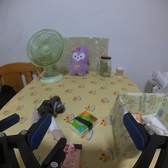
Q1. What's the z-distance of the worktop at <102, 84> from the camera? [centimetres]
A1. roughly 51.1 centimetres

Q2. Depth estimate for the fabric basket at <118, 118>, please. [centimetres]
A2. roughly 18.7 centimetres

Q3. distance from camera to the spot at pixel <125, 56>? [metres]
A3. roughly 0.659 metres

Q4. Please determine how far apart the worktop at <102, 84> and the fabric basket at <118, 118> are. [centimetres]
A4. roughly 33.4 centimetres

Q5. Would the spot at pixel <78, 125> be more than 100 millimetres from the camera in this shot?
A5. yes

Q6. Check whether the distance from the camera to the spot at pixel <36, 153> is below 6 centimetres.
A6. no

